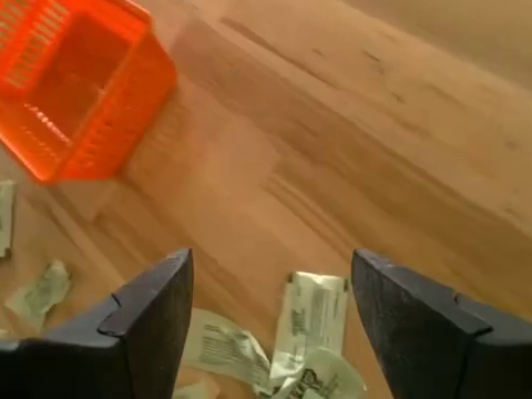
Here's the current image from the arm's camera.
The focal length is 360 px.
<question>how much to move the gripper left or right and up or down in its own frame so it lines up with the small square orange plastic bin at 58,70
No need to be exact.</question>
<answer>left: 6in and up: 2in</answer>
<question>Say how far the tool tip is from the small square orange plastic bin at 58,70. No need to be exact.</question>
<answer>approx 11in</answer>
